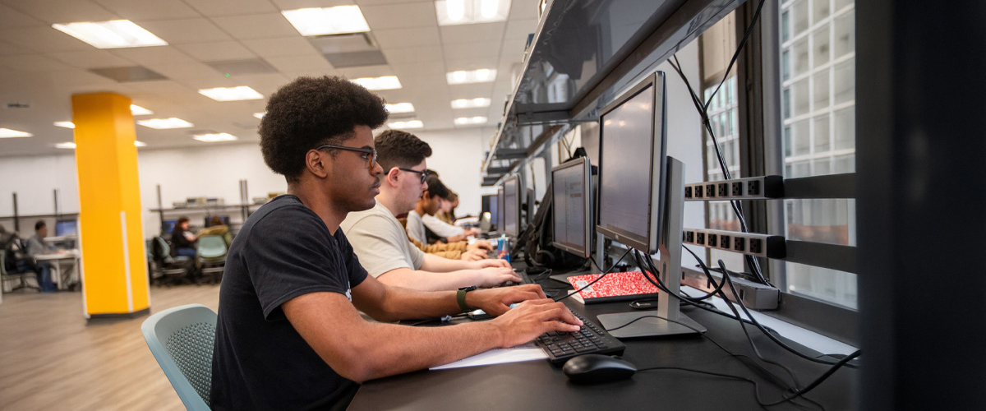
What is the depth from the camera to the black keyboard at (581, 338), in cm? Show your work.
Opposite edges: (555, 365), (601, 328)
Actual size parallel to the image plane ≈ 10.3 cm
Size in the image = √((601 - 555)² + (365 - 328)²) = 59 px
Focal length ≈ 460 px
Depth = focal length × actual size / size in the image = 460 × 10.3 / 59 = 80.3 cm
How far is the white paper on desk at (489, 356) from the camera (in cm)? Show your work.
Opposite edges: (431, 368), (547, 355)
Actual size parallel to the image plane ≈ 20.5 cm
Size in the image = √((547 - 431)² + (368 - 355)²) = 117 px
Depth = focal length × actual size / size in the image = 460 × 20.5 / 117 = 80.6 cm
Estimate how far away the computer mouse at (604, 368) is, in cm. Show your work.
Opposite edges: (561, 369), (637, 369)
Actual size parallel to the image plane ≈ 11.1 cm
Size in the image = 637 - 561 = 76 px
Depth = focal length × actual size / size in the image = 460 × 11.1 / 76 = 67.2 cm
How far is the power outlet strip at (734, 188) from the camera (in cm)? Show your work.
Opposite edges: (684, 189), (783, 187)
Actual size parallel to the image plane ≈ 20.2 cm
Size in the image = √((783 - 684)² + (189 - 187)²) = 99 px
Depth = focal length × actual size / size in the image = 460 × 20.2 / 99 = 93.9 cm
